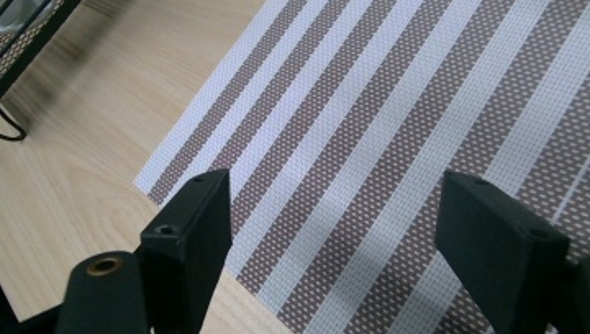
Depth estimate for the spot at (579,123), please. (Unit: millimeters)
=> 112
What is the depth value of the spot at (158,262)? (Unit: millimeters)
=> 67
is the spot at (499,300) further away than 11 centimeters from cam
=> No
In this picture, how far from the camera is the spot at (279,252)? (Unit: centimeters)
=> 14
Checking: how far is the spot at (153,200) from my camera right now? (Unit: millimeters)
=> 172
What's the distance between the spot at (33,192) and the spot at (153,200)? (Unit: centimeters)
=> 10
